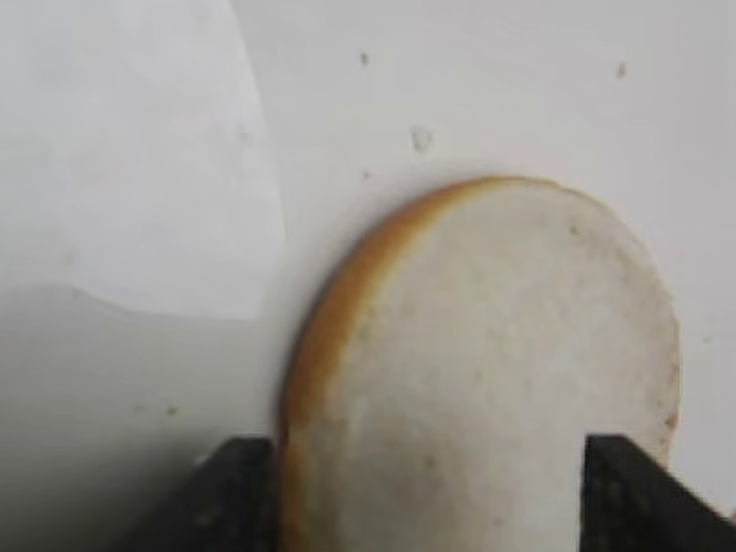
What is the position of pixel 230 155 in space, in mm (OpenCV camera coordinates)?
(-20, -17, 130)

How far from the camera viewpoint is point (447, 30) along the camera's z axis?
0.492ft

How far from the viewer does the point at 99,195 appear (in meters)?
0.120

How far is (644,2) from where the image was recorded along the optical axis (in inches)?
7.01

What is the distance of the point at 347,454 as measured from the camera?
13.5 centimetres

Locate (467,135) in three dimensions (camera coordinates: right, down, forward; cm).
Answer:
(1.7, -2.4, 15.5)

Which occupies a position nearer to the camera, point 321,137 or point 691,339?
point 321,137

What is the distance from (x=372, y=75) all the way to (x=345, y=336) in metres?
0.042

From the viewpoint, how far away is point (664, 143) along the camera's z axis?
0.614 ft

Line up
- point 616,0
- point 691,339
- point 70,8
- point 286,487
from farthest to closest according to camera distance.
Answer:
point 691,339
point 616,0
point 286,487
point 70,8

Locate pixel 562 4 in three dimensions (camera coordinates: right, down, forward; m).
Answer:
(0.036, -0.050, 0.165)

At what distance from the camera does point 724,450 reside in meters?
0.215

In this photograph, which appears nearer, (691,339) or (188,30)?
(188,30)

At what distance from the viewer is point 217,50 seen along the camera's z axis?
0.418ft

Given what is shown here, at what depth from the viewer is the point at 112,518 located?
4.98 inches

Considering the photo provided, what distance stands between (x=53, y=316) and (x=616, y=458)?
7.4 cm

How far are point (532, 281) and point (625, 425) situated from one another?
39 mm

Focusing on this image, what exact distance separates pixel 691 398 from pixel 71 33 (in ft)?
0.508

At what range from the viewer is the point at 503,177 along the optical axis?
15.5 centimetres

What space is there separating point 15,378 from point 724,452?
0.549 ft

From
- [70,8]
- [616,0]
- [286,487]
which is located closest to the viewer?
[70,8]

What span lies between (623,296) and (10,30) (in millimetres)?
110

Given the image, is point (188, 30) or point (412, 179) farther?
point (412, 179)
